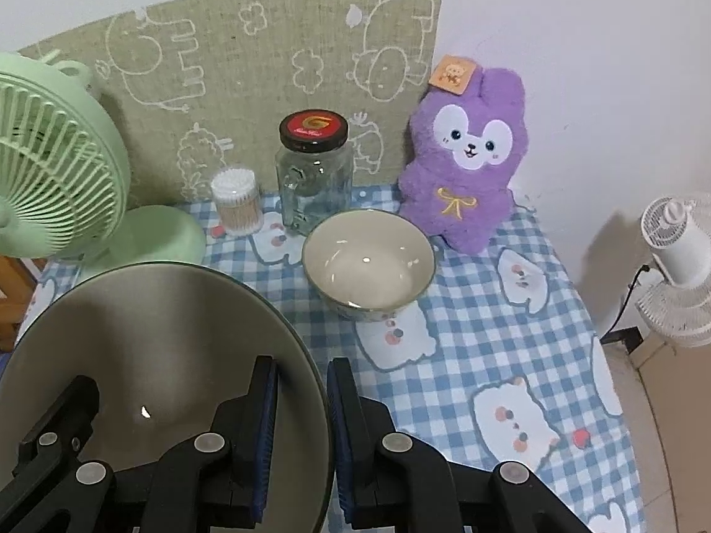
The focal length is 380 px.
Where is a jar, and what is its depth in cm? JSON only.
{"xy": [316, 176], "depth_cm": 38.4}
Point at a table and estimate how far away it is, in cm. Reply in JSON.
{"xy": [489, 344], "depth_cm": 35.6}
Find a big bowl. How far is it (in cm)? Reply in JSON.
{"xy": [154, 344], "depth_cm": 14.6}
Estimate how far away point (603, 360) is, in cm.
31.9
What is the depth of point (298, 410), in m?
0.108
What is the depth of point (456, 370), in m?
0.341
